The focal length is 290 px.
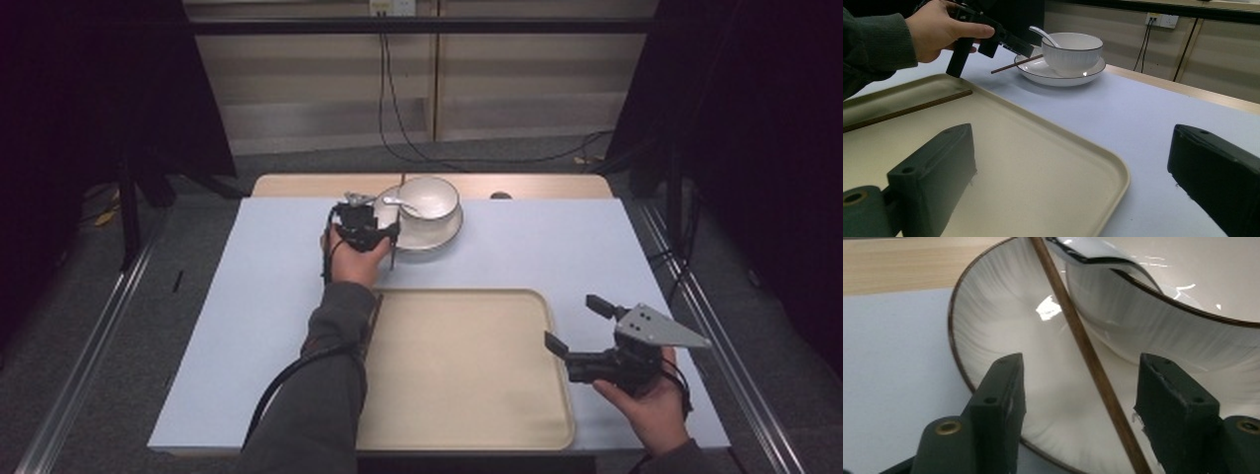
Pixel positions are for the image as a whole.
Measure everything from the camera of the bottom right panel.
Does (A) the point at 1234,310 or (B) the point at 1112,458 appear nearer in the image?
(B) the point at 1112,458

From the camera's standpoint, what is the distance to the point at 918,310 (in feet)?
0.58

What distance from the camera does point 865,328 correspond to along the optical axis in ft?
0.53

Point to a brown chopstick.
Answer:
[1091, 359]

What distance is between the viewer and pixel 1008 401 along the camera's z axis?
0.247ft

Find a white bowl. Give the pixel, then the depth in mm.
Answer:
[1199, 283], 171 mm

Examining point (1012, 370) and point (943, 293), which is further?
point (943, 293)

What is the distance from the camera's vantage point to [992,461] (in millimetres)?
72

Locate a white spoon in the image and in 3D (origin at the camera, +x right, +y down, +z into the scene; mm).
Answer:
(1098,251), at (14, -30, 85)

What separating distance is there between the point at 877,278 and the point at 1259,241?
0.836ft

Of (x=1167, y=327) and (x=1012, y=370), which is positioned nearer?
(x=1012, y=370)

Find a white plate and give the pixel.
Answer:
[997, 319]

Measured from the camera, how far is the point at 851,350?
15.1 cm

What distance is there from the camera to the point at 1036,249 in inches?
7.08

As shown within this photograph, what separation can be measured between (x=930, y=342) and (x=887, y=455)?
0.211 ft

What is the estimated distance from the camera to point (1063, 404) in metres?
0.14

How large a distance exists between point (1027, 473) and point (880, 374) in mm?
87

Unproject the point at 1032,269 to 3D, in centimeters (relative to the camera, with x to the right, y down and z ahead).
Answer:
(-1.3, -5.7, 19.4)

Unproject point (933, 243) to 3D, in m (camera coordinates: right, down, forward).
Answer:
(-0.107, -0.101, 0.264)

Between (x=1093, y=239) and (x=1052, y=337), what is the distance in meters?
0.08

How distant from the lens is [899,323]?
16.8 cm
